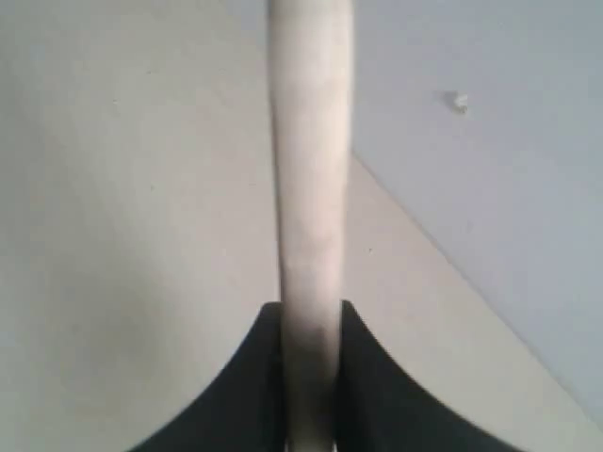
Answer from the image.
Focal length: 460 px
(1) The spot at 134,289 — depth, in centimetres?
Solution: 33.8
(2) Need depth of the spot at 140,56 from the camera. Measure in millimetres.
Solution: 498
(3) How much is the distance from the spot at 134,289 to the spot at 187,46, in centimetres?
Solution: 31.9
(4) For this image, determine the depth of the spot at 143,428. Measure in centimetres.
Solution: 28.5
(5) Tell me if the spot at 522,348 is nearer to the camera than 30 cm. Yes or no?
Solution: No.
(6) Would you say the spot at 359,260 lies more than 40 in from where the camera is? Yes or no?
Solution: No.
